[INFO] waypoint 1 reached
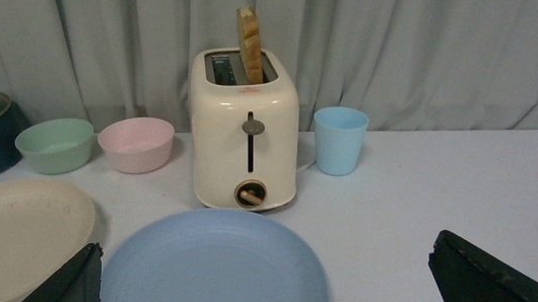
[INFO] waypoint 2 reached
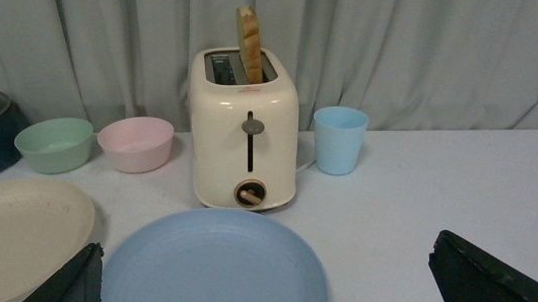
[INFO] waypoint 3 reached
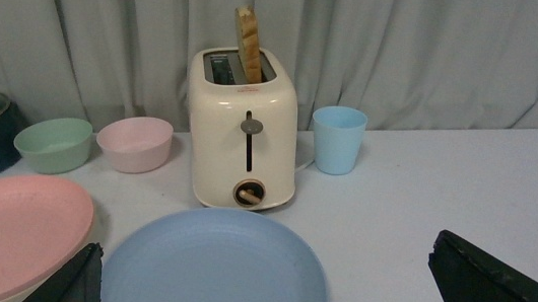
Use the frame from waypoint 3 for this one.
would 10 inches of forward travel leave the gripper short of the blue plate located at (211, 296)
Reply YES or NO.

NO

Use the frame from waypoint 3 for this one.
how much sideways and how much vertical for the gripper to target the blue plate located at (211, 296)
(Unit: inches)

left by 0.6 inches and down by 10.1 inches

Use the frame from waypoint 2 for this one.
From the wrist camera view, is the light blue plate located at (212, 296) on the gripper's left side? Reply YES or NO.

YES

